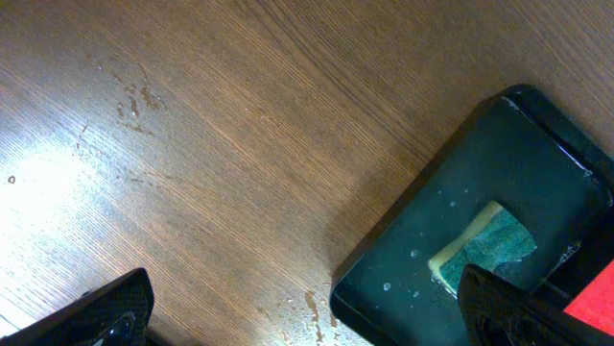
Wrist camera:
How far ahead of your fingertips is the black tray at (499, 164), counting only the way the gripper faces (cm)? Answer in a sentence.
Projected onto the approach axis, the distance from the fingertips to the black tray at (499, 164) comes to 21.4 centimeters.
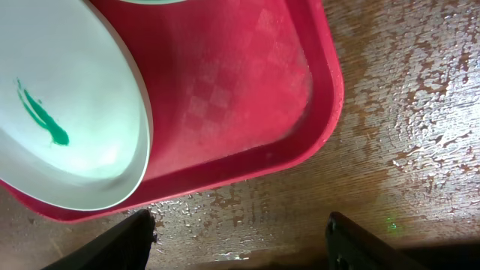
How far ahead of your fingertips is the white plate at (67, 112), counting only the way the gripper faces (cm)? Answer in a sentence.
Projected onto the approach axis, the distance from the fingertips to the white plate at (67, 112) comes to 10.4 centimeters.
